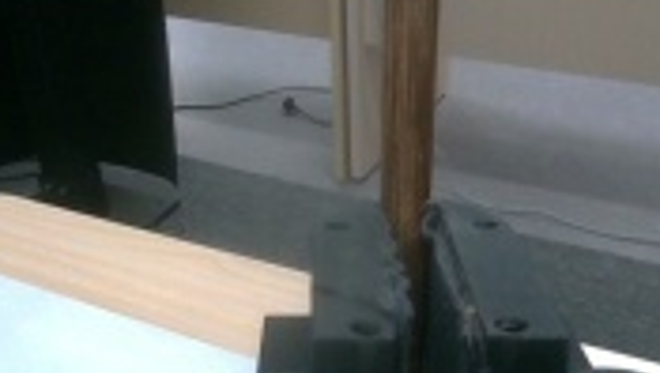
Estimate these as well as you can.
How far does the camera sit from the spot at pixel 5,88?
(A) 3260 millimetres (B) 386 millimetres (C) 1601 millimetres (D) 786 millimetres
C
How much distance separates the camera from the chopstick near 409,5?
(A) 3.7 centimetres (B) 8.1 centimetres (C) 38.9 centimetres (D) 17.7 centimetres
B
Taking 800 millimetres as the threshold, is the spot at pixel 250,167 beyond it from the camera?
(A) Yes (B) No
A
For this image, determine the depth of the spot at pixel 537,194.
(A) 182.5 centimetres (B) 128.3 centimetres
A
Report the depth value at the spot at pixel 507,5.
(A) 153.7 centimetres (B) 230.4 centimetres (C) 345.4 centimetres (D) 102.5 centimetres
A
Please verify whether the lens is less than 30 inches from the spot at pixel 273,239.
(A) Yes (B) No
B
